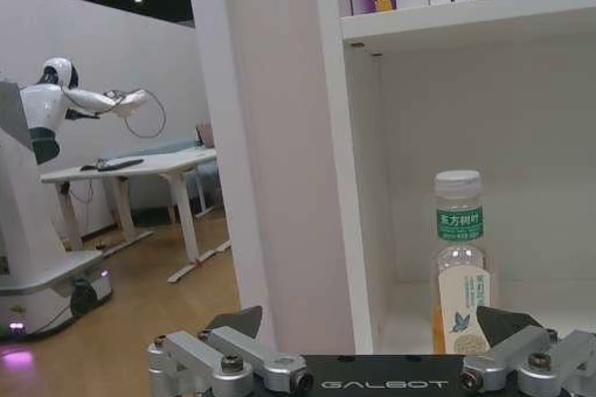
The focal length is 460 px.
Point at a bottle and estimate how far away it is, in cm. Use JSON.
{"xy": [459, 278], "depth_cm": 39.5}
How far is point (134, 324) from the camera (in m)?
2.310
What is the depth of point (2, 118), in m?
2.096
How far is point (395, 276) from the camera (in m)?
0.687
